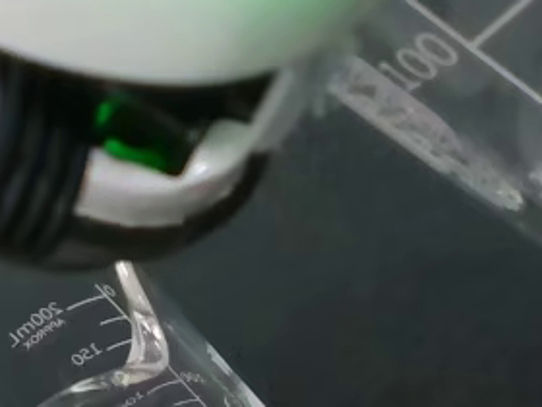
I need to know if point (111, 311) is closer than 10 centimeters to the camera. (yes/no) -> No.
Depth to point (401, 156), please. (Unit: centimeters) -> Around 37.6 centimeters.
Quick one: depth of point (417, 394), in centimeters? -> Around 30.6 centimeters.
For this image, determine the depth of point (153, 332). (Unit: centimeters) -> Around 23.7 centimeters.
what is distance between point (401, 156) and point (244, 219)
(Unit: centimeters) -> Around 5.6 centimeters.
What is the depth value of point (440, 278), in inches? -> Around 13.1 inches.
